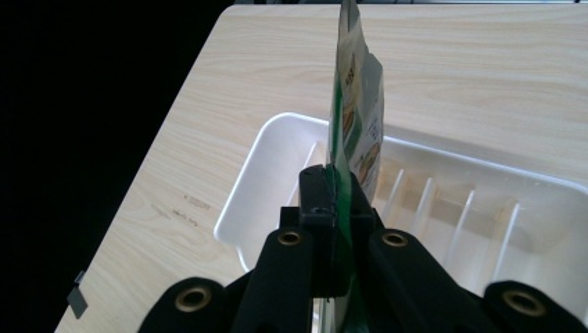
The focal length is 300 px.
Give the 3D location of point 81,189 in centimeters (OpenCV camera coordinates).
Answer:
(-32.3, 3.4, 45.6)

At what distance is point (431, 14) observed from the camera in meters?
0.328

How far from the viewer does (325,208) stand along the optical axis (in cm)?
8.3

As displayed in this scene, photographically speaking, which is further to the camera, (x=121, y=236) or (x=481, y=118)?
(x=121, y=236)

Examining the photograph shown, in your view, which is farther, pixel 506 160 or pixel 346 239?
pixel 506 160

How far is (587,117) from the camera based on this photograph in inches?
9.43

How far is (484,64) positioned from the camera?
0.943ft

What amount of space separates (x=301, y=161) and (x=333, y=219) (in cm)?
22.6

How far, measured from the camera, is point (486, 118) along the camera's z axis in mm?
272

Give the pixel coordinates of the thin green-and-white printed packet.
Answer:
(355,131)

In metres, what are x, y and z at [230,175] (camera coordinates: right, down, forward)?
(-0.078, 0.010, 0.381)

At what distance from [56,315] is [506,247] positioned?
0.606m

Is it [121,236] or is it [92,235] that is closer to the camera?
[121,236]

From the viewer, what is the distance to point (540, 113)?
25.5 centimetres

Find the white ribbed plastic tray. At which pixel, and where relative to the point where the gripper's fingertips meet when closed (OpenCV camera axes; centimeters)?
[443, 208], offset (12.1, 2.8, 14.8)

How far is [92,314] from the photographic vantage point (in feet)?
1.343

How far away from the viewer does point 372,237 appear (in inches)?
2.86

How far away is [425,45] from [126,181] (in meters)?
0.482

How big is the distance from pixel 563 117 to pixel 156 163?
478 mm
